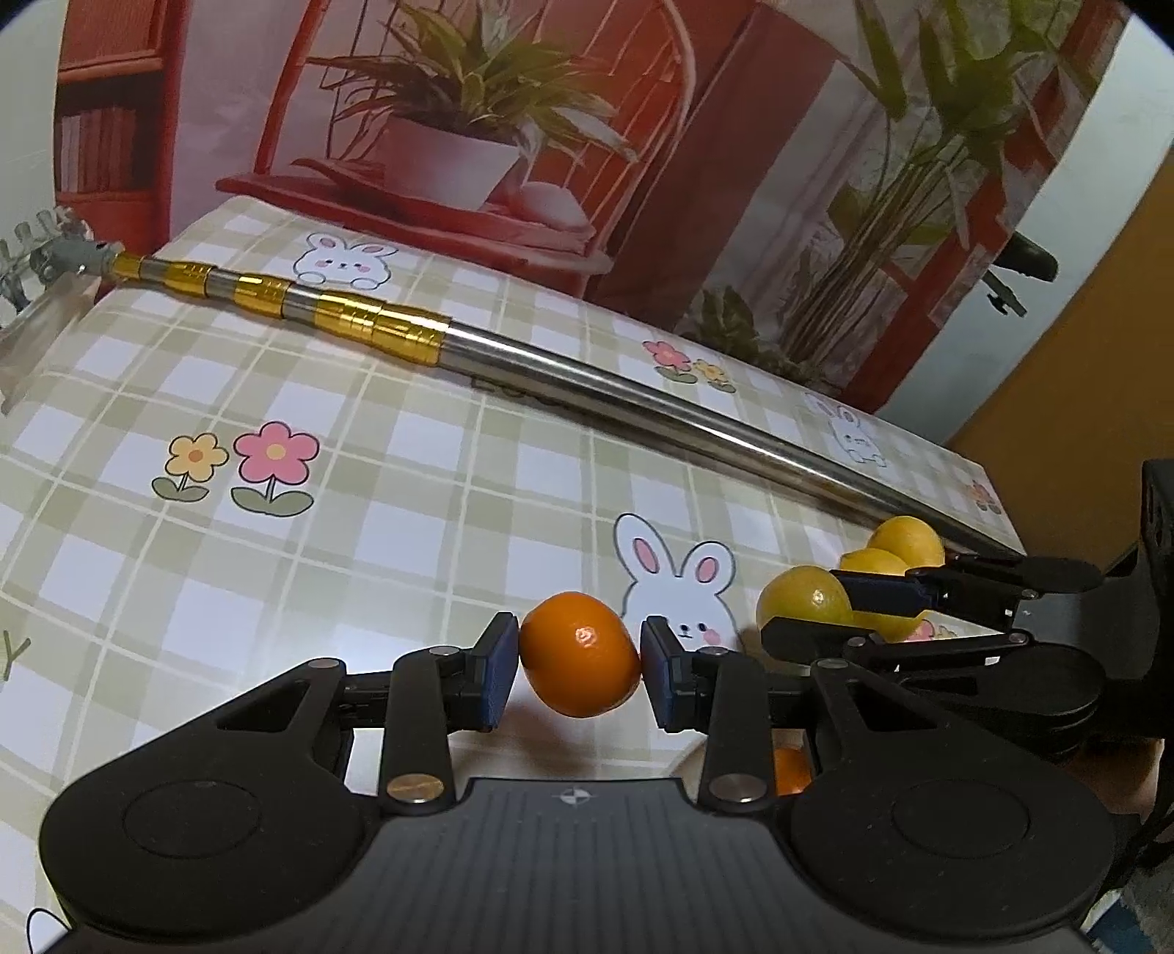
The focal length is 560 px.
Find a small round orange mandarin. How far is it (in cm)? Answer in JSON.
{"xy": [580, 654], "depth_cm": 14.4}
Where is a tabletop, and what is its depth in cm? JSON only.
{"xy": [412, 528], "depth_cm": 23.8}
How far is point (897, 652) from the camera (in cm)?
15.9
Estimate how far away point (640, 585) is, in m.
0.267
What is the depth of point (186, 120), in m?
0.370
